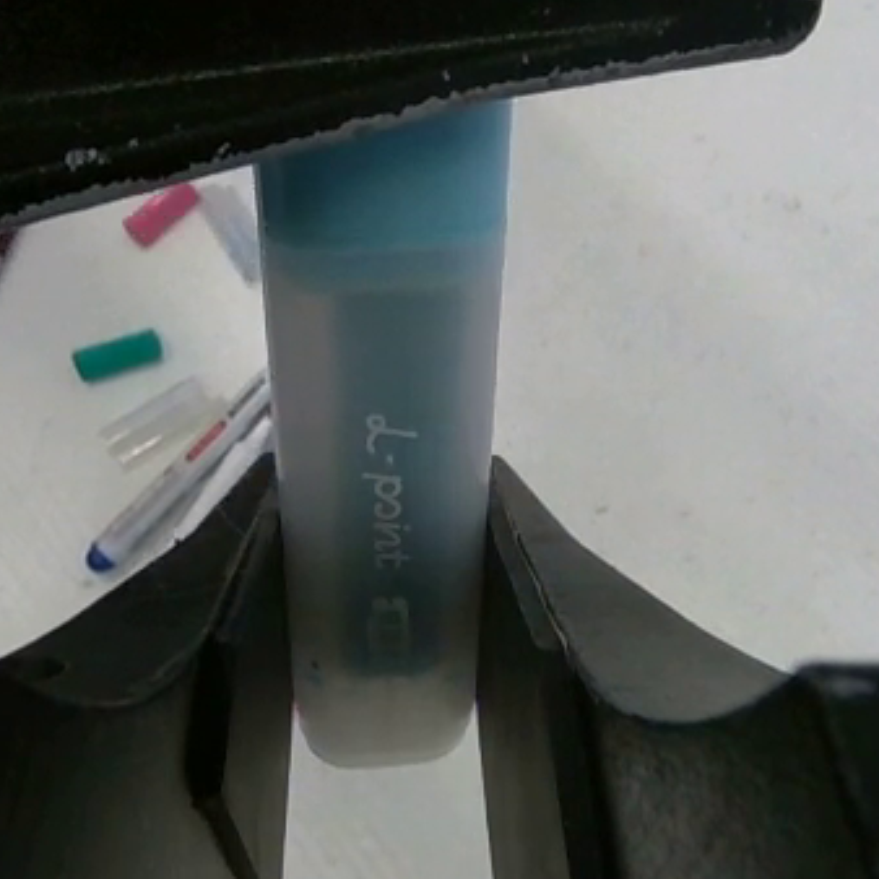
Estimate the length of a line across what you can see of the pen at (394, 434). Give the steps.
Actual span ≈ 2.3 cm
Endpoints: (276, 434), (490, 434)
Span in pixels = 490 - 276 = 214 px
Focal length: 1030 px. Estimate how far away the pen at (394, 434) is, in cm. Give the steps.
Depth = focal length × actual span / span in pixels = 1030 × 2.3 / 214 = 11.1 cm
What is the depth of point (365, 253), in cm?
9.5
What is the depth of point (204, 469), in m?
0.35
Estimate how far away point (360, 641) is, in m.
0.12
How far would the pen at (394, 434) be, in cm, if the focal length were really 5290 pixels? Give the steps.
Depth = focal length × actual span / span in pixels = 5290 × 2.3 / 214 = 56.9 cm
